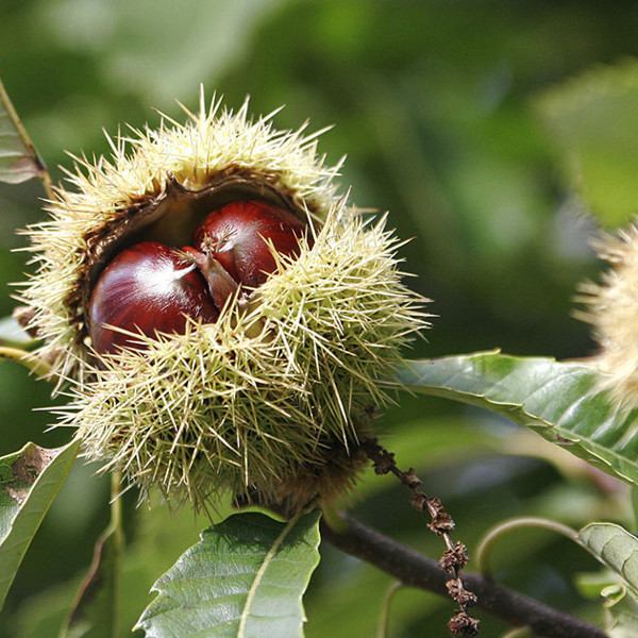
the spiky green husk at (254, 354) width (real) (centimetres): 8.0
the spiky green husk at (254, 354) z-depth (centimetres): 24.2
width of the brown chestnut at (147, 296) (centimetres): 2.4
